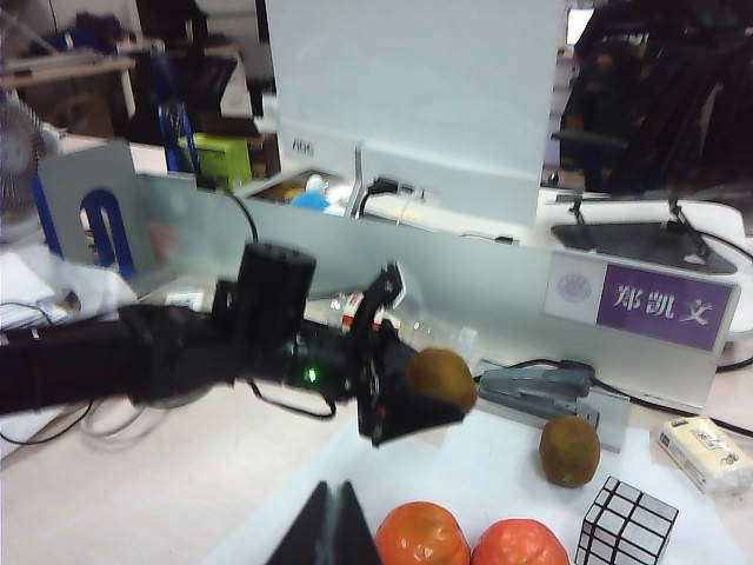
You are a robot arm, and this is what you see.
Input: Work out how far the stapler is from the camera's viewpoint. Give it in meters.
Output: About 0.605 meters
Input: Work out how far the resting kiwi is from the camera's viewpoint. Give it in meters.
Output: About 0.512 meters
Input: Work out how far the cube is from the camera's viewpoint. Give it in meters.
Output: About 0.430 meters
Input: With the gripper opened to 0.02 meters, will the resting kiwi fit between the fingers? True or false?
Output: False
